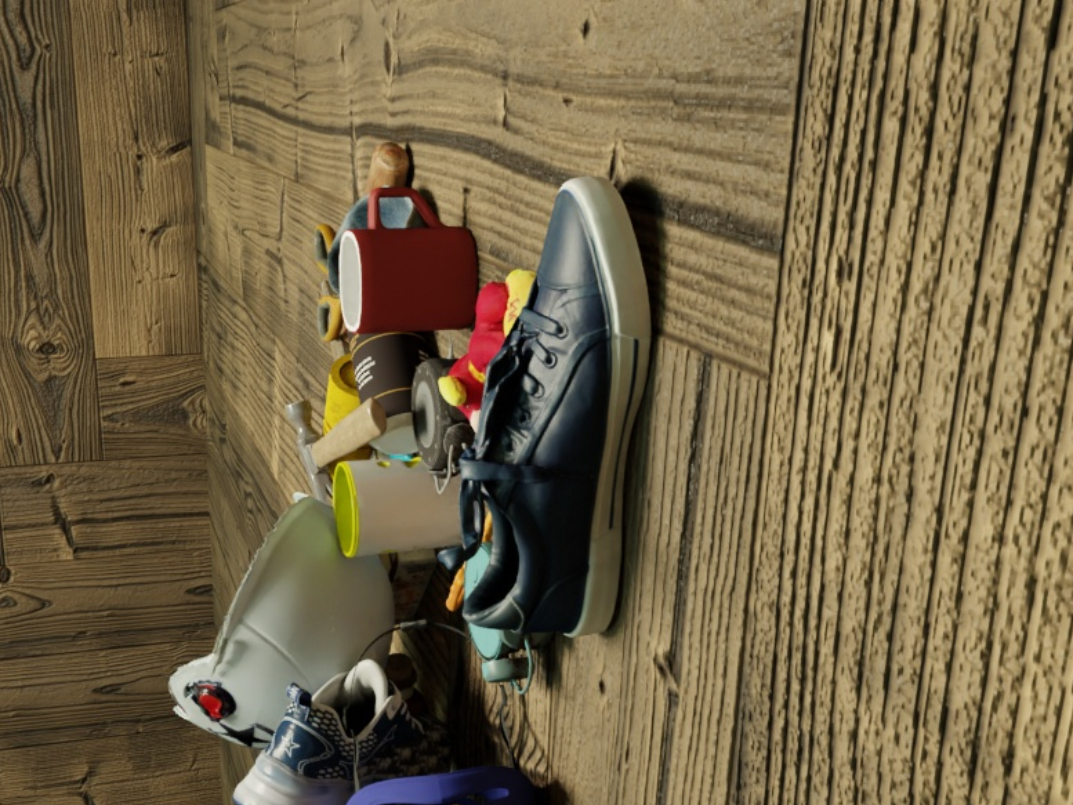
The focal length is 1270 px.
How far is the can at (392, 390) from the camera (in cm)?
115.5
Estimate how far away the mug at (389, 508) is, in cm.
109.8
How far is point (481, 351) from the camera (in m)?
0.857
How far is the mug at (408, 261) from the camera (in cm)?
103.6
